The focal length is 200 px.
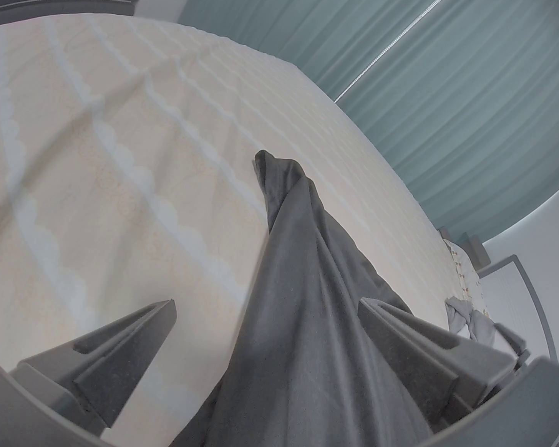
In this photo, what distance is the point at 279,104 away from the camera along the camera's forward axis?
0.363 meters

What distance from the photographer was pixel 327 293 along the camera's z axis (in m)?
0.171

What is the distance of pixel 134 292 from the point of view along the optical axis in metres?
0.087

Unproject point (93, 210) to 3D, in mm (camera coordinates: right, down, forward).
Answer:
(-109, -6, 88)

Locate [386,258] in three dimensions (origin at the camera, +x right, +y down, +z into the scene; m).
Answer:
(0.178, 0.060, 0.312)

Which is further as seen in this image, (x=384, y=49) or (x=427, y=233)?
(x=384, y=49)

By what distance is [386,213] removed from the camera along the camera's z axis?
444mm

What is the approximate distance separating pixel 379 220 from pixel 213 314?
366mm

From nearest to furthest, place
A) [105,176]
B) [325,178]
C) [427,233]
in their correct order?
[105,176] → [325,178] → [427,233]

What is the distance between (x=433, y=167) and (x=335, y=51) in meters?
1.012

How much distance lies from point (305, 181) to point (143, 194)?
15.5 centimetres

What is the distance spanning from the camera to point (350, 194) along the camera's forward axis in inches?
13.44

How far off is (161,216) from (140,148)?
0.204 ft

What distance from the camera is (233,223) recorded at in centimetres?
15.2

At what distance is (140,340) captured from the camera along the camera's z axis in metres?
0.061

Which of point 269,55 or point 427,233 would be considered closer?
point 269,55

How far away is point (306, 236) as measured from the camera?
17.7cm

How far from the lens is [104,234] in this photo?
8.8cm

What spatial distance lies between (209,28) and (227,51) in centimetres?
144.7

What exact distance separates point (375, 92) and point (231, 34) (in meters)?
1.167

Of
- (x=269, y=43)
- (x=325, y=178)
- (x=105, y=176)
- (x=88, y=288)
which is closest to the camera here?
(x=88, y=288)

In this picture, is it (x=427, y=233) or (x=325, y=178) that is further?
(x=427, y=233)

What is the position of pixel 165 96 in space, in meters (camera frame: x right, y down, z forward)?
(-0.122, -0.135, 0.167)
